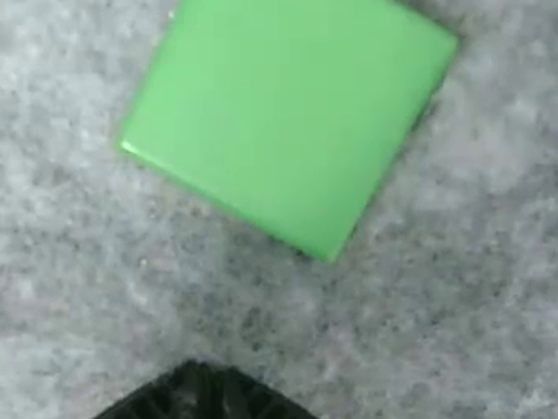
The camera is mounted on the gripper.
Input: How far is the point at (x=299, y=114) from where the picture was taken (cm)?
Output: 9.8cm
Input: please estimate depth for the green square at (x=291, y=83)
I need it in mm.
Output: 97mm
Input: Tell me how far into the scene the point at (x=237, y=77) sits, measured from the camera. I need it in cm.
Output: 9.7cm
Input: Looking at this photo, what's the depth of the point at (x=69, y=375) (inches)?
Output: 4.4in
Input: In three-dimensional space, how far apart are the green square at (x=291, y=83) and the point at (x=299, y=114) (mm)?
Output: 4mm
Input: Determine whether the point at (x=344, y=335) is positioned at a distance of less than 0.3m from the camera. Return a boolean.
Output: True
